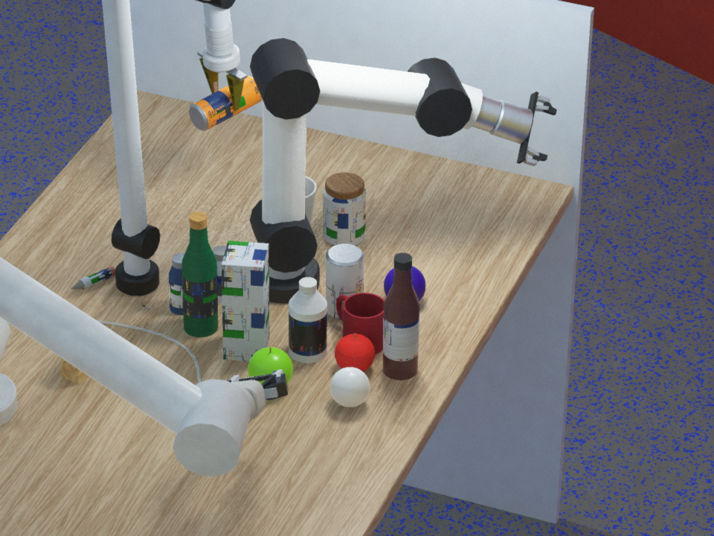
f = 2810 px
Prompt: Find the real distance, not the image one, between the box seen at x=245, y=299 and the ball seen at x=349, y=387. In m, please.
Response: It's about 0.24 meters.

Prompt: What distance separates the box seen at x=245, y=299 from the camera (m)?
Response: It's 4.72 meters away.

Prompt: How far from the camera would you say the marker seen at x=94, y=278 is (m)?
Response: Its depth is about 4.96 meters.

